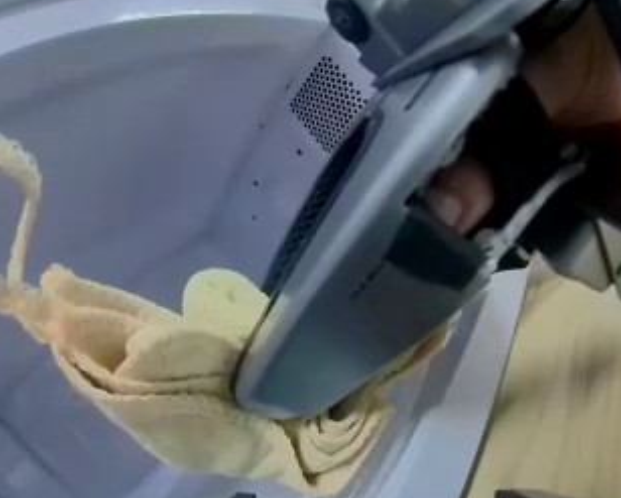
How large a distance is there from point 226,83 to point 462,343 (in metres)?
0.190

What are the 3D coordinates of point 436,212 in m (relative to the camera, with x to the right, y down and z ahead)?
(0.029, -0.010, 0.070)

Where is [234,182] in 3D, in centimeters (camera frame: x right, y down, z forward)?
(-7.0, -6.3, 30.0)

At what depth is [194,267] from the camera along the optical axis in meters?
0.358

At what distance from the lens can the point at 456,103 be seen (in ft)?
0.179

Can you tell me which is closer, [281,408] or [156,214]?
[281,408]

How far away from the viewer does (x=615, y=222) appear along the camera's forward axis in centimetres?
6.2

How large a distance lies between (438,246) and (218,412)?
0.298ft

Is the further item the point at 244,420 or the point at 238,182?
the point at 238,182

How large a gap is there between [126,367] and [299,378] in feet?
0.178

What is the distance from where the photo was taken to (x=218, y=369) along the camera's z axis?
0.100m

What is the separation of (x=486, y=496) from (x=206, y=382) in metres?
0.115

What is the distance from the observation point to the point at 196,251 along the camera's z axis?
0.364 meters

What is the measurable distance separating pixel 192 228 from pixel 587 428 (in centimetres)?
35.9

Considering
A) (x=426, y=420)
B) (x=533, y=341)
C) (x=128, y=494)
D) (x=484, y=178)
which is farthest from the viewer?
(x=128, y=494)

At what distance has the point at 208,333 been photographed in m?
0.103

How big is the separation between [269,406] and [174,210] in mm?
235

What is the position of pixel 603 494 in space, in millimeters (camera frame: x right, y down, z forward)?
(95, 74, 47)

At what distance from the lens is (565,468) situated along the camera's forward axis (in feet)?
0.215

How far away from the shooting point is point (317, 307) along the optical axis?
0.072 m

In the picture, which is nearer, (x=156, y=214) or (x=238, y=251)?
(x=156, y=214)

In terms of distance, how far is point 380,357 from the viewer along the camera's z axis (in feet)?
0.260

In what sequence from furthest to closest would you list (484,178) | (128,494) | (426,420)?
(128,494), (426,420), (484,178)
